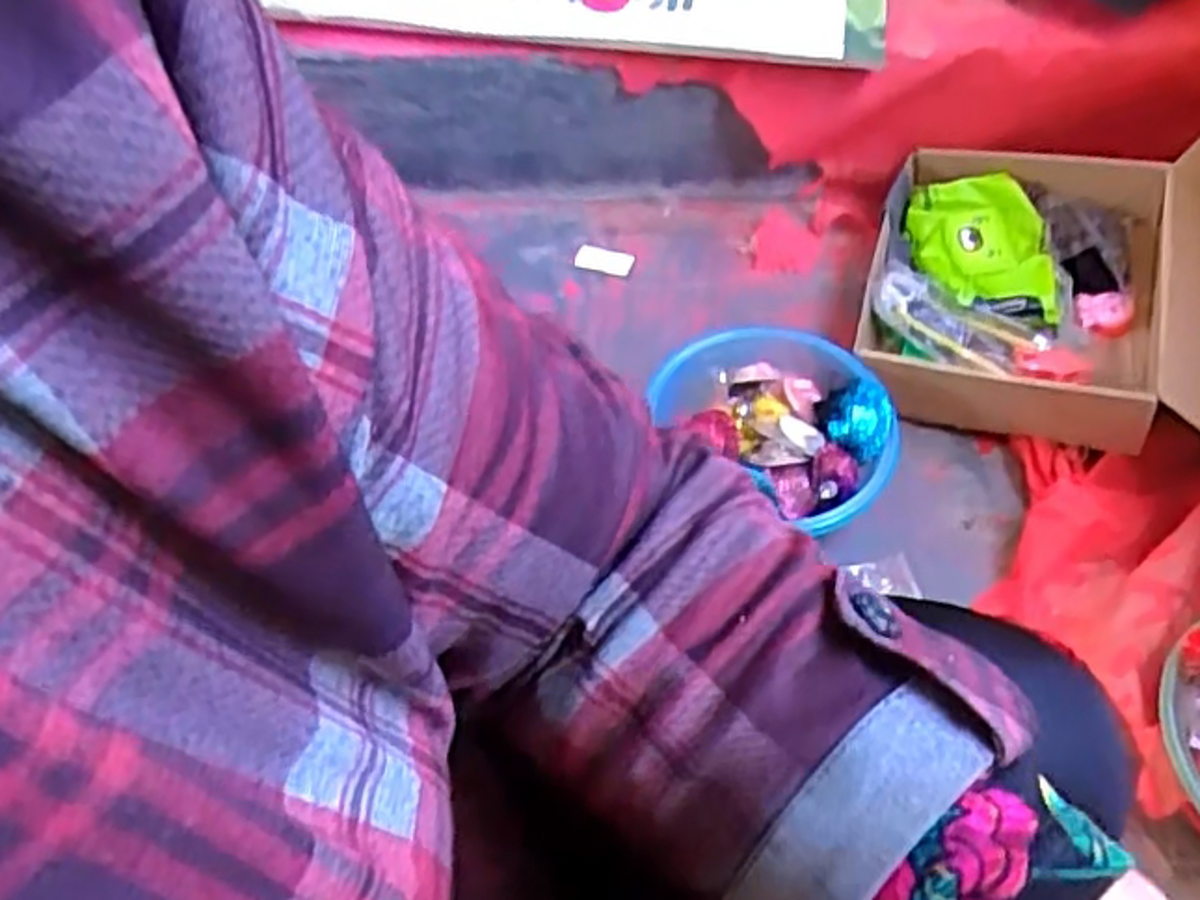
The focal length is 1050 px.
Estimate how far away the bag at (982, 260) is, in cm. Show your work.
Endpoints: (909, 254), (1053, 255)
Physical span ≈ 14.8 cm
Span in the image = √((1053 - 909)² + (255 - 254)²) = 144 px
Depth = focal length × physical span / span in the image = 1050 × 14.8 / 144 = 107.9 cm
